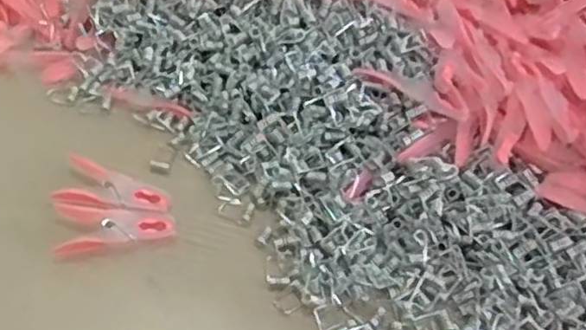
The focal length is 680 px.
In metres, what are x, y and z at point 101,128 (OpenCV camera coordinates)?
(-0.139, -0.027, 0.479)

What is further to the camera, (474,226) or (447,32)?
(447,32)

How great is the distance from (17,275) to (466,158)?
302 millimetres

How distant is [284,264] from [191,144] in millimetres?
113

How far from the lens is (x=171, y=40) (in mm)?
505

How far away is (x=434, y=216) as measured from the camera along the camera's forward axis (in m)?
0.439

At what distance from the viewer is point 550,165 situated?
468 millimetres

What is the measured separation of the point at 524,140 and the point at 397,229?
104 millimetres

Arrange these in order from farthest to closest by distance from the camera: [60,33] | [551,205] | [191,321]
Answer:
[60,33]
[551,205]
[191,321]

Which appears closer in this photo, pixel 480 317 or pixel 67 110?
pixel 480 317

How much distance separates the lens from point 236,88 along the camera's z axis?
0.485 m

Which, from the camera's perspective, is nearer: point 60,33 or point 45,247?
point 45,247

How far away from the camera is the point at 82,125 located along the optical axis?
0.479 meters

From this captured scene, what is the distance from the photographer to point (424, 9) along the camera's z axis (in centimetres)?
50.3

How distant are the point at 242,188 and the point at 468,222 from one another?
0.475 feet

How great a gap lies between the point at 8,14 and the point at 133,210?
0.222 metres

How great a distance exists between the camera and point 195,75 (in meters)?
0.496

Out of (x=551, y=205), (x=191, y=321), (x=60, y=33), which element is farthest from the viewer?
(x=60, y=33)

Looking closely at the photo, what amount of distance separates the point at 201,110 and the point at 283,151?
0.069m

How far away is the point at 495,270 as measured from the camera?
0.426 metres

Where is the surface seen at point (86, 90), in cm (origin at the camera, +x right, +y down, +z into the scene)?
(-15.5, -5.6, 49.8)

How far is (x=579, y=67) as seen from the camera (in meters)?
0.496

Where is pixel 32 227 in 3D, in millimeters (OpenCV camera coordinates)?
(-172, 40, 427)
